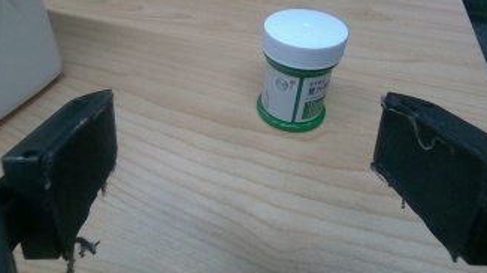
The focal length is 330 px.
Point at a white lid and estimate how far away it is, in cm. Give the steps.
Location: (305, 33)
Edge pixels: (265, 35), (345, 42)
Size in pixels = √((345 − 265)² + (42 − 35)²) = 80 px
True size ≈ 3.6 cm
Depth = focal length × true size / size in pixels = 330 × 3.6 / 80 = 14.8 cm
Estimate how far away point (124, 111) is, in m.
0.192
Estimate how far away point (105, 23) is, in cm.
28.0
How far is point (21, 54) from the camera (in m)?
0.181
